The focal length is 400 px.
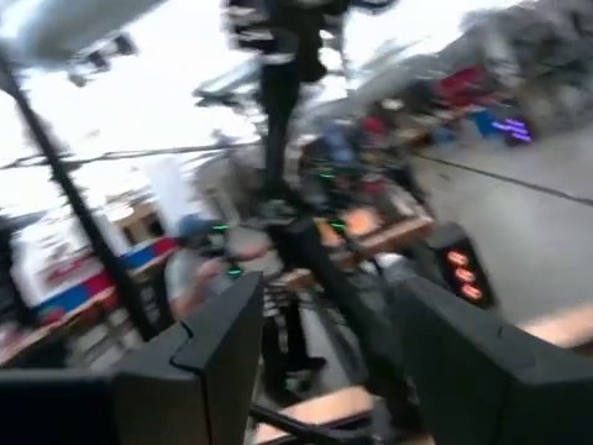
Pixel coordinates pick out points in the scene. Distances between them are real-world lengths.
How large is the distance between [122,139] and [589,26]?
17.577 ft

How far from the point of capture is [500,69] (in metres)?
4.74

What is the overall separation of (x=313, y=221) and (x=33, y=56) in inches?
103.23

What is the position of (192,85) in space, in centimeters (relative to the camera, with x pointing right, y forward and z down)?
(-91.8, 350.5, -119.9)

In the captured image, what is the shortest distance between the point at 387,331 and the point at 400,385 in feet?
0.31

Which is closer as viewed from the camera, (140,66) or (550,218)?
(550,218)

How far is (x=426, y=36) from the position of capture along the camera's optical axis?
4.62 m

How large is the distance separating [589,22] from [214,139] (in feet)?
15.13

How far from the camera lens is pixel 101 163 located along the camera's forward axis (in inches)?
137.27

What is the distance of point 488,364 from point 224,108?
145.23 inches

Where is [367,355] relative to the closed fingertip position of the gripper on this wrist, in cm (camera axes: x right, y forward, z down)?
(10.9, 56.7, 20.6)

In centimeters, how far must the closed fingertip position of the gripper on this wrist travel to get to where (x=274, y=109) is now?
50.2

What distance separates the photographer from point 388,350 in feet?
2.19

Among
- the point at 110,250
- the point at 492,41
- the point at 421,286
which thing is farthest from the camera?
the point at 492,41

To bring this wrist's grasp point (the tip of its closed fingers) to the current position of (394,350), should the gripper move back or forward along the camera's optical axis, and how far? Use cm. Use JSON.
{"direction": "forward", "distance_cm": 56.3}

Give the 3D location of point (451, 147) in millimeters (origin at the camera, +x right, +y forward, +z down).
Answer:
(1965, 5078, -949)

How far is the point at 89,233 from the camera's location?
762 millimetres

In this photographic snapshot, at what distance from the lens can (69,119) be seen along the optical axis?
11.275ft

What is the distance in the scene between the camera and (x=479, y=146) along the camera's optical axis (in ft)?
16.50

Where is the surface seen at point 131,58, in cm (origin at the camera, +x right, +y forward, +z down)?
(-140.2, 337.5, -139.1)

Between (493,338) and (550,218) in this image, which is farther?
(550,218)

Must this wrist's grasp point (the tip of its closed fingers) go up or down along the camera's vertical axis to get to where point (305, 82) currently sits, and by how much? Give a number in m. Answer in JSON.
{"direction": "up", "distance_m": 0.209}

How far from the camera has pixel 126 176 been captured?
138.18 inches

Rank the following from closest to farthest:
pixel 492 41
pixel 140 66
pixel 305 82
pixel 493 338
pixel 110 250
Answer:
pixel 493 338
pixel 305 82
pixel 110 250
pixel 140 66
pixel 492 41

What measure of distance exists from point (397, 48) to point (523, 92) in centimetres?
162.9

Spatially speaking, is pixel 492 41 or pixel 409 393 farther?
pixel 492 41

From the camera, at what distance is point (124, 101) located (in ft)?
11.38
